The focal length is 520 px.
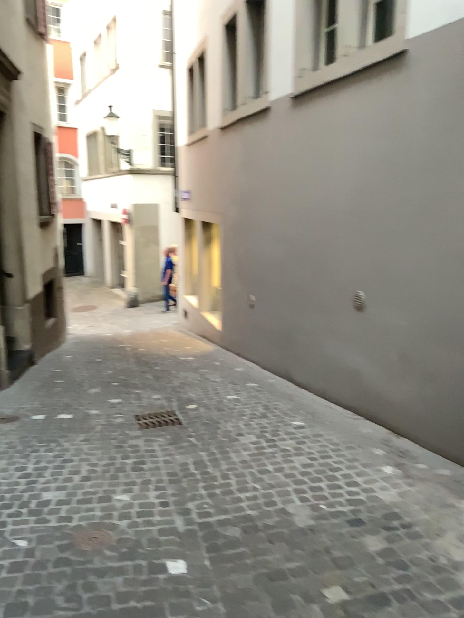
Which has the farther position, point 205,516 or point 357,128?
point 357,128

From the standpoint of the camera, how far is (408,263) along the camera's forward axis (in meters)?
3.64

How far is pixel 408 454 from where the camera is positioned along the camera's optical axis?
3492 mm

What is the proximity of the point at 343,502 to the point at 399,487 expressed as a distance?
0.39 metres

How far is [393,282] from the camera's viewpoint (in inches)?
150

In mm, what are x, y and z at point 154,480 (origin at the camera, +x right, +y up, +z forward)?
(-472, -1103, 3201)

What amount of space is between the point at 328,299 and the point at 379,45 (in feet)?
6.88

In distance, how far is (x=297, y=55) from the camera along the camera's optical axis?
497cm

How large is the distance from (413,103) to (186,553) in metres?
3.08

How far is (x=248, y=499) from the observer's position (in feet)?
9.59

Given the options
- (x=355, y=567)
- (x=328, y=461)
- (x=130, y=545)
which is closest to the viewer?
(x=355, y=567)

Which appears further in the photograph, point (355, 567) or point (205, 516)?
point (205, 516)

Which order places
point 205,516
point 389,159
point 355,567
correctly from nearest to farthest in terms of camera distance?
1. point 355,567
2. point 205,516
3. point 389,159

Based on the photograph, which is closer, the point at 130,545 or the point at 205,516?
the point at 130,545

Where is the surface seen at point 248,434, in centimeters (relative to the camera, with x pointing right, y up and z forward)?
(14, -102, 399)

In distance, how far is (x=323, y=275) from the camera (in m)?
4.80

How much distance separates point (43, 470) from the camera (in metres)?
3.34

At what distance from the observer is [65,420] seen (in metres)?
4.39

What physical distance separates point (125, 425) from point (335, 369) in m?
1.91

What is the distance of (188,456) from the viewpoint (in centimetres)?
359

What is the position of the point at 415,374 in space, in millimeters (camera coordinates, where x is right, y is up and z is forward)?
(1300, -507, 3645)

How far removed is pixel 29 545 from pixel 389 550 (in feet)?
5.52

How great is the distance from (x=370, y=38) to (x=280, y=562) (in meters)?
3.65
